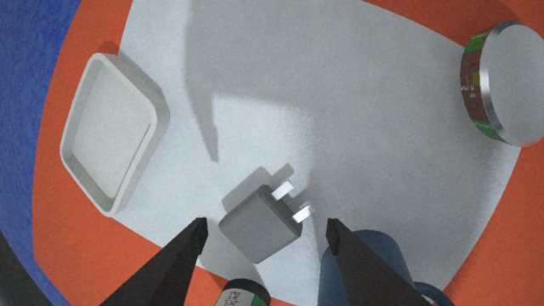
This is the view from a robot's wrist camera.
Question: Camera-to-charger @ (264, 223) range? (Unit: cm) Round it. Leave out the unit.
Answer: 17

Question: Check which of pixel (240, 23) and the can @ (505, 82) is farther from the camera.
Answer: pixel (240, 23)

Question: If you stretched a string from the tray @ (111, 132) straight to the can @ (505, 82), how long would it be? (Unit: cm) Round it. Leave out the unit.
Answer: 31

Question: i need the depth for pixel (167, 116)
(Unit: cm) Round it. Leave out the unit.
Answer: 18

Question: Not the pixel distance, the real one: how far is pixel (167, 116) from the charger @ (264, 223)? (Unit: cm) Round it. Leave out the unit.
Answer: 11

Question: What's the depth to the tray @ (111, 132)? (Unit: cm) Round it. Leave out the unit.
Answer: 20

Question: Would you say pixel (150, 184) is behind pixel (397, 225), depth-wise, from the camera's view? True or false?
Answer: True

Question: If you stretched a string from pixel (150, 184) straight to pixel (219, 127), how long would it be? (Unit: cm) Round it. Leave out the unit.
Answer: 9

